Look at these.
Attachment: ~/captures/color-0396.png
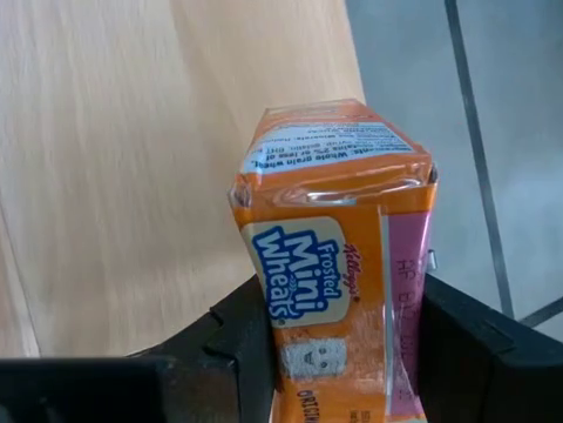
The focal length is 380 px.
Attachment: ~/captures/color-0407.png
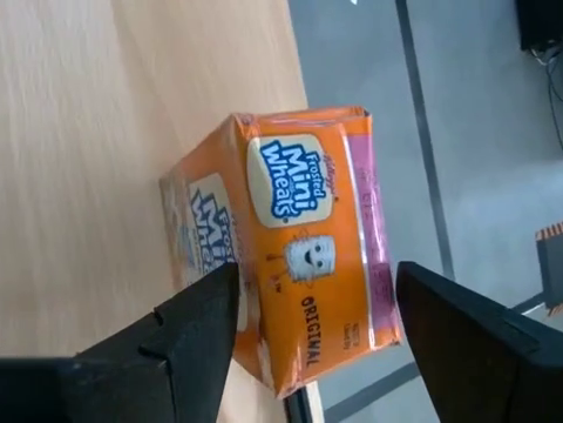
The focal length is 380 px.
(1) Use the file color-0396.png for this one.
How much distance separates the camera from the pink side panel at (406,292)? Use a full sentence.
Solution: The pink side panel at (406,292) has a depth from the camera of 75 millimeters.
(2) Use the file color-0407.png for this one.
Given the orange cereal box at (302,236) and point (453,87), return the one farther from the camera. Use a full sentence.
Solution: Of the two, the orange cereal box at (302,236) and point (453,87), the farther is point (453,87).
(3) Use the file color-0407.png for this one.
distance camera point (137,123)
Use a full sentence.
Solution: Along the camera's viewing axis, point (137,123) is 194 millimeters out.
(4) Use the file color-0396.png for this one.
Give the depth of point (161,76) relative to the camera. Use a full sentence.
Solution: Point (161,76) has a depth from the camera of 193 millimeters.
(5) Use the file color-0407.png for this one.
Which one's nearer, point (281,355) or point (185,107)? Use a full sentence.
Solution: Of point (281,355) and point (185,107), the one in front from the camera's view is point (281,355).
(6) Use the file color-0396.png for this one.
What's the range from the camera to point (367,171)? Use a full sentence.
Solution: The range from the camera to point (367,171) is 68 millimeters.
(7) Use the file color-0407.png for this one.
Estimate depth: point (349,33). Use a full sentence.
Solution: The estimated depth of point (349,33) from the camera is 1566 millimeters.
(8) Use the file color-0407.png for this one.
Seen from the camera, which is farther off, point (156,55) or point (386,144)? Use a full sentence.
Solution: Looking at point (156,55) and point (386,144), the one further back is point (386,144).
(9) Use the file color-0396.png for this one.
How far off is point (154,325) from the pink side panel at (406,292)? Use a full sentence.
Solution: The straight-line distance between the pink side panel at (406,292) and point (154,325) is 147 millimeters.
